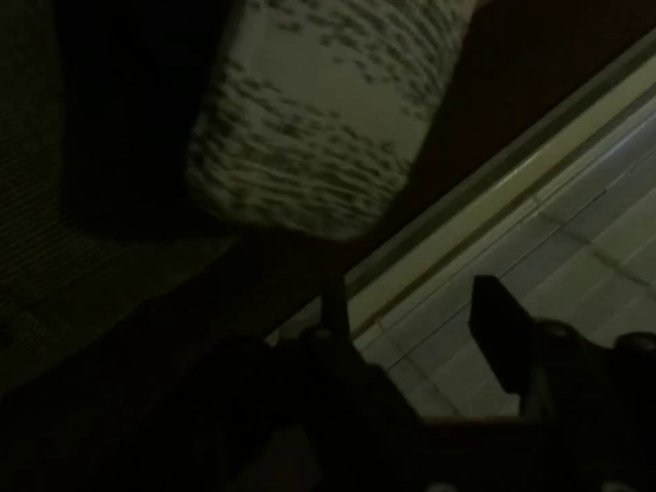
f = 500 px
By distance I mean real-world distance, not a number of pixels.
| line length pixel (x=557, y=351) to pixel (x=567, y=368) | 1 cm |
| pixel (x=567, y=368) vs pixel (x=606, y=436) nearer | pixel (x=606, y=436) |
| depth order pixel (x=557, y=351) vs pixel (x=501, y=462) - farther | pixel (x=557, y=351) |
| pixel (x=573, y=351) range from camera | 12 cm |
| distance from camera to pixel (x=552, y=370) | 11 cm |
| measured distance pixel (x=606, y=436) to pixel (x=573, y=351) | 4 cm |
